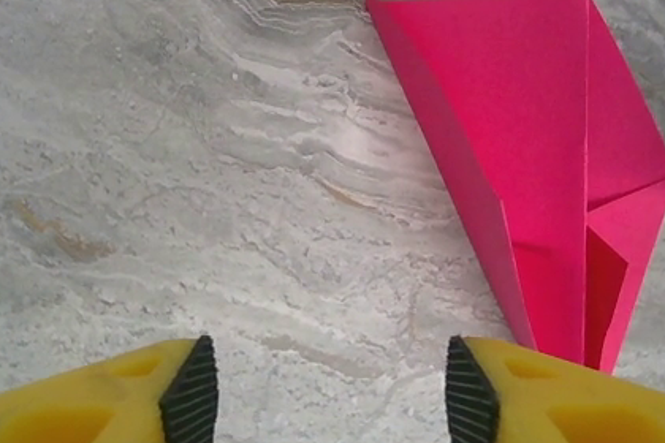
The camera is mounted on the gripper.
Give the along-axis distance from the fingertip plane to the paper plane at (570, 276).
Close to 0.111m.

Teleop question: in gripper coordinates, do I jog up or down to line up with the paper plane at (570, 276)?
Move down.

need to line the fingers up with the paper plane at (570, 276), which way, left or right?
Right, as far as I can tell.

